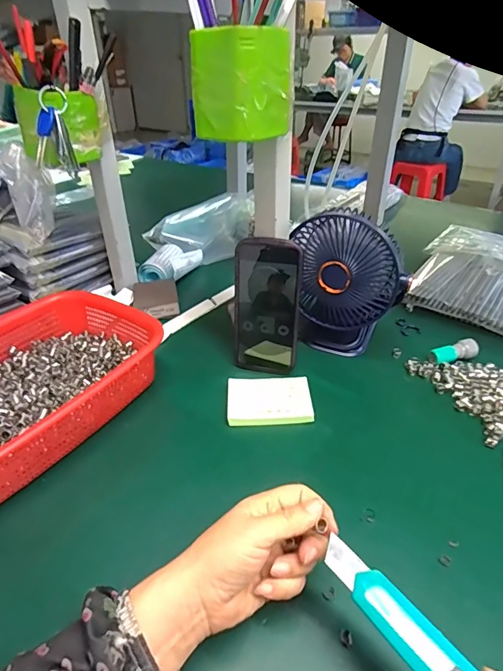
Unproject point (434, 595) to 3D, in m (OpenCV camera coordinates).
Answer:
(0.143, 0.203, 0.330)

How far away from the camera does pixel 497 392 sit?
19.82 inches

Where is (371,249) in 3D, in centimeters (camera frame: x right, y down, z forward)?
(14.6, -10.5, 51.5)

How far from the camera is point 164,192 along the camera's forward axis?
1.619 meters

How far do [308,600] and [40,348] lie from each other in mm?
428

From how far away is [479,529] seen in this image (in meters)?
0.366

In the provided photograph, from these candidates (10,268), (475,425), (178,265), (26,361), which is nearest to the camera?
(475,425)

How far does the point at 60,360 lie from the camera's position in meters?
0.525

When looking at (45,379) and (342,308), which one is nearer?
(45,379)

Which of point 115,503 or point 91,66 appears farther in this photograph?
point 91,66

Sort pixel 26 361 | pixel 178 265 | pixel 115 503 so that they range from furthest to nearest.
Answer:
pixel 178 265
pixel 26 361
pixel 115 503

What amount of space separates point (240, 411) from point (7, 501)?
0.788 feet

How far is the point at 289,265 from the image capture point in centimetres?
48.1

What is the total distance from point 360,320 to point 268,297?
0.414 ft

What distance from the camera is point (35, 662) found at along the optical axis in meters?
0.240

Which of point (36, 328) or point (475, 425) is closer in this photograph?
point (475, 425)

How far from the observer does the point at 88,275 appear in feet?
2.278

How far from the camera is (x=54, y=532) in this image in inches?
15.07

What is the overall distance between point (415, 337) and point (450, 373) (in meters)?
0.092

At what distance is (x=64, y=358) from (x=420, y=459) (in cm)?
42.7

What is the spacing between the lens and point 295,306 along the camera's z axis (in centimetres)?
50.4

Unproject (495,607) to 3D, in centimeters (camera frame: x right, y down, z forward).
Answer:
(18.5, 20.7, 32.2)

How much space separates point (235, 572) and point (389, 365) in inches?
14.48
